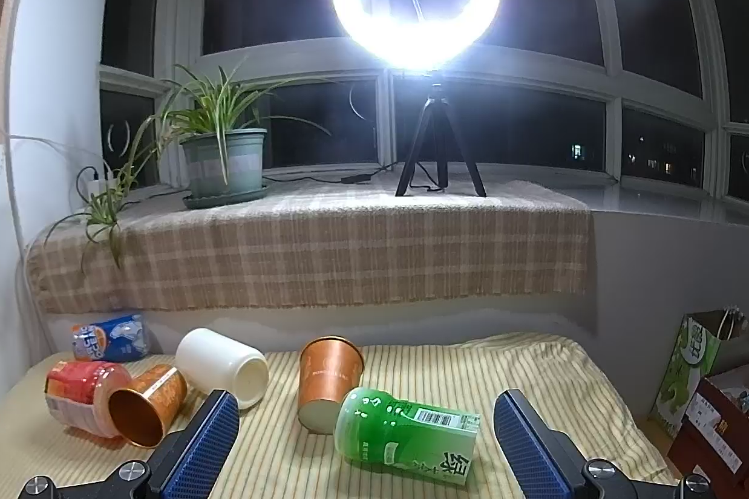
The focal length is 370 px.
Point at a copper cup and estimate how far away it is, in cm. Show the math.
Location: (331, 365)
Endpoints: (328, 434), (332, 336)
Apparent size = √((332 − 328)² + (434 − 336)²) = 98 px
Physical size ≈ 10.2 cm
Distance from the camera = focal length × physical size / apparent size = 370 × 10.2 / 98 = 38.5 cm
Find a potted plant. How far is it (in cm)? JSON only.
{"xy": [227, 105], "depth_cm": 50.6}
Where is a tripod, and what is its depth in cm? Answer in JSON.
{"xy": [435, 110], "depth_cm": 49.7}
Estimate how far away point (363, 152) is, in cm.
117.1
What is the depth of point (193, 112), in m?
0.493
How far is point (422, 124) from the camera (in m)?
0.495
